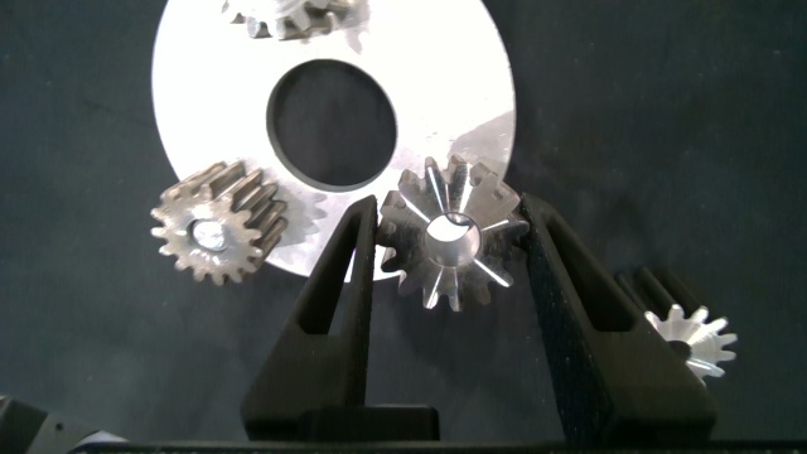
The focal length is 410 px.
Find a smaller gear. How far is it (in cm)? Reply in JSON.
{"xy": [694, 336], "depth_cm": 15.6}
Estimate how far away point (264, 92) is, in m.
0.152
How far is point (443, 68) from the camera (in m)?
0.143
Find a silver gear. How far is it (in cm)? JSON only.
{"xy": [217, 213], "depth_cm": 13.8}
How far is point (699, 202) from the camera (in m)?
0.163
